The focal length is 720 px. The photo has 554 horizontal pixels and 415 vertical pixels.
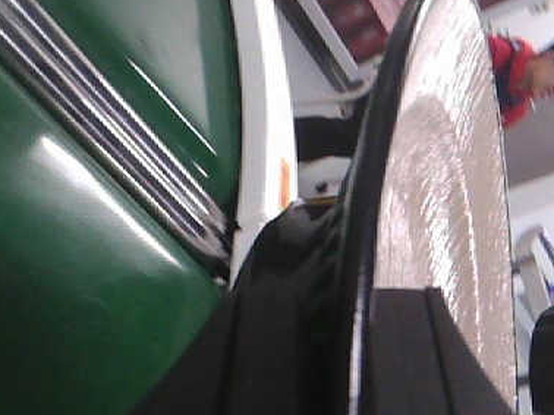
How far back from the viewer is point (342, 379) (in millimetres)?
89

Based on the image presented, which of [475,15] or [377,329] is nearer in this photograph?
[377,329]

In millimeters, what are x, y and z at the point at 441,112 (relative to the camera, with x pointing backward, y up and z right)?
(-198, 27, 46)

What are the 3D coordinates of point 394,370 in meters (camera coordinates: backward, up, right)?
(-0.091, -0.020, 0.015)

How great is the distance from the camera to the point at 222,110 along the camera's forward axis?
2.549 ft

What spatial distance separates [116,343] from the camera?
1.593 ft

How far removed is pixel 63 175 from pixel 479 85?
33.9 cm

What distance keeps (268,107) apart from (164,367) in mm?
367

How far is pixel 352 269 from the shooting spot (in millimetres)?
101

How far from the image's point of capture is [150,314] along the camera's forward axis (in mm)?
529

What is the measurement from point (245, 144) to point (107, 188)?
0.856 feet

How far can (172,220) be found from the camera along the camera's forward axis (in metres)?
0.601

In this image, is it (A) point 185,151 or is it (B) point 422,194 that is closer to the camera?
(B) point 422,194

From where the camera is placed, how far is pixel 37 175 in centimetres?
46.4

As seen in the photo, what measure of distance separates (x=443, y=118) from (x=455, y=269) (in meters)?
0.052

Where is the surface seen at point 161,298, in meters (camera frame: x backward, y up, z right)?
(-0.551, -0.067, -0.085)

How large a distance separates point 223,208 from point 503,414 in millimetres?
613

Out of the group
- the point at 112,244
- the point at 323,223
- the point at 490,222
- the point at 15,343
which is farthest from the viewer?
the point at 112,244

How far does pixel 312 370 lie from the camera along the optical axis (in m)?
0.094

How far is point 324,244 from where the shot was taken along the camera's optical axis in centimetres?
11.4

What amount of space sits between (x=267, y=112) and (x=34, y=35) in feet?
1.095

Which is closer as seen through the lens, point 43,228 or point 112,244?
point 43,228

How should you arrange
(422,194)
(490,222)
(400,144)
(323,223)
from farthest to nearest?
(490,222) → (422,194) → (400,144) → (323,223)
